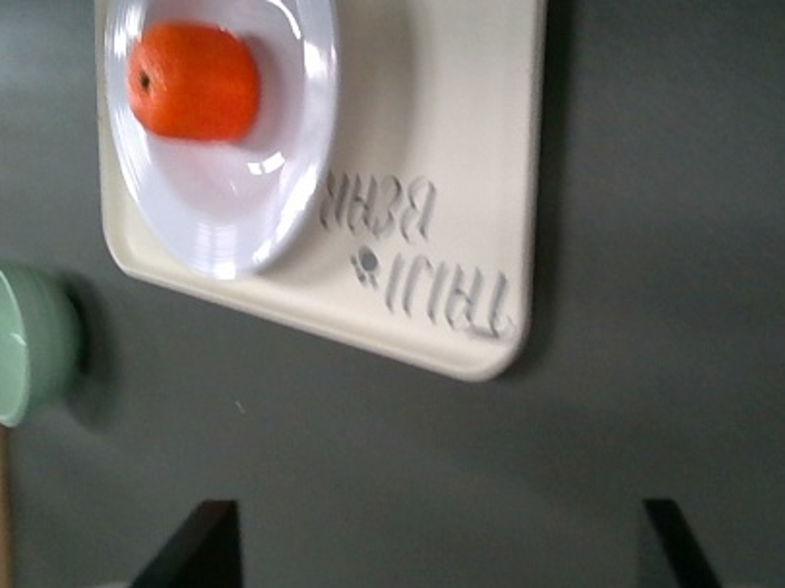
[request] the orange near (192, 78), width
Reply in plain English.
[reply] 2.7in wide.
